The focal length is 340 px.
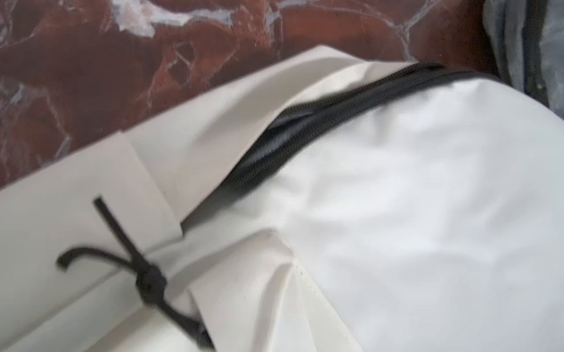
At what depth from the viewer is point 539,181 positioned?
0.642ft

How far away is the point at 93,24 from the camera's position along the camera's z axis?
6.22 inches

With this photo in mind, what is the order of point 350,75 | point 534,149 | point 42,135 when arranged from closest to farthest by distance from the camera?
point 42,135
point 350,75
point 534,149

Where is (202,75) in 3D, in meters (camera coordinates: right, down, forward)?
(-0.044, -0.050, 0.180)

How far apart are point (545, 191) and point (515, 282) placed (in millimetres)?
47

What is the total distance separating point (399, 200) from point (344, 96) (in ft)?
0.18

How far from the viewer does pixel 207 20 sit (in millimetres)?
187

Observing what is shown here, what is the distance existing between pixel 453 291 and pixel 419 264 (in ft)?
0.07

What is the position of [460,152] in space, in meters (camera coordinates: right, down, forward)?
(0.088, -0.011, 0.186)

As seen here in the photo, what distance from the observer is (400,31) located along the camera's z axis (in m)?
0.25

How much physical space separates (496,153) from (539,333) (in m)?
0.09

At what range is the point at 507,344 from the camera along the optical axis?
18.6cm

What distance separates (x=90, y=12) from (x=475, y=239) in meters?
0.22

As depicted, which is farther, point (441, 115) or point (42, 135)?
point (441, 115)

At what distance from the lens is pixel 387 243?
0.575 ft

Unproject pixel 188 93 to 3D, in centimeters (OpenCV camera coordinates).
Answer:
(-5.0, -4.0, 17.5)

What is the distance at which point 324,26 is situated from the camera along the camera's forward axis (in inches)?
8.81

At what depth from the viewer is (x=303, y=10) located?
21.8 cm

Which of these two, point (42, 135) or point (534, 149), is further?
point (534, 149)

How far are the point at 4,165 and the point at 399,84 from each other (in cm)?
18.4

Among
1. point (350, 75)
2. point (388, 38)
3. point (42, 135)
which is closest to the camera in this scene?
point (42, 135)

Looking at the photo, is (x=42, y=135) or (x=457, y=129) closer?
(x=42, y=135)

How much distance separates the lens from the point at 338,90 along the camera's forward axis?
0.564ft
